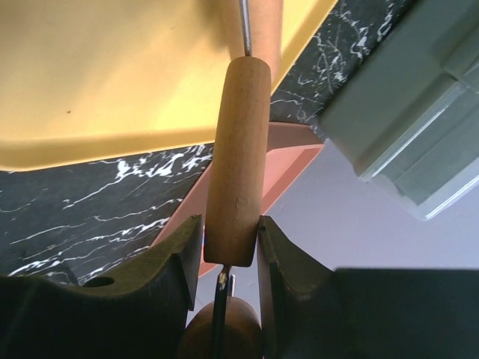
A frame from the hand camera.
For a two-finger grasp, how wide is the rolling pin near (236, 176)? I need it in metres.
0.023 metres.

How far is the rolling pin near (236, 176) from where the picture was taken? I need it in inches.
5.2 inches.

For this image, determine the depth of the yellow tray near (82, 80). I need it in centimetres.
15.5 centimetres.

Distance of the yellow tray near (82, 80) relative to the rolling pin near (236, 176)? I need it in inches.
3.6 inches.

